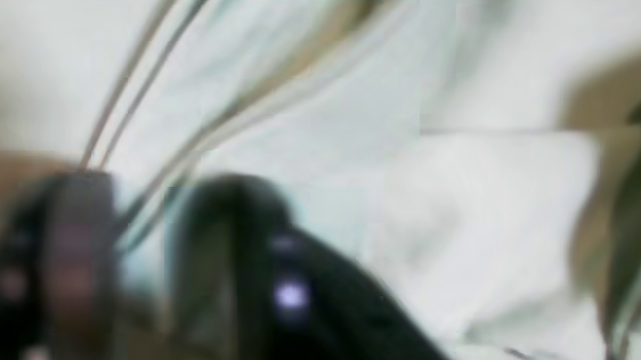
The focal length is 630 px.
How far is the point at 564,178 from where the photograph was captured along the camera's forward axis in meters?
0.119

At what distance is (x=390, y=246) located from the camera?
0.119 meters

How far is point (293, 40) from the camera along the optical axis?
4.65 inches

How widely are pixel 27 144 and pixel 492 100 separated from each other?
0.087 meters

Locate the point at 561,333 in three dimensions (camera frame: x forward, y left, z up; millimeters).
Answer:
(122, -42, -28)

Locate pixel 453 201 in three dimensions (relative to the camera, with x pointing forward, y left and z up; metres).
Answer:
(0.119, -0.022, -0.004)

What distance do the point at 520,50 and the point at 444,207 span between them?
1.10 inches

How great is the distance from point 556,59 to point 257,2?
1.96 inches

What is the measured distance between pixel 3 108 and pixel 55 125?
1.2 cm

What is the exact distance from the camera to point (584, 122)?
0.119m

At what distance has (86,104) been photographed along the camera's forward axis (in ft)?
0.389

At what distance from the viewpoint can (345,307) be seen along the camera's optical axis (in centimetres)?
8.9

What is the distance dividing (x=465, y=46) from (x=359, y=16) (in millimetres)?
18

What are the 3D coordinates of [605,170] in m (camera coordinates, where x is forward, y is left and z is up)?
(0.119, -0.045, 0.001)

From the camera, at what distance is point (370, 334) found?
0.084m

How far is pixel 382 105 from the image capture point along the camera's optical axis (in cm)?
11.8

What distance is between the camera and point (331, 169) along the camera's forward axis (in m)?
0.120
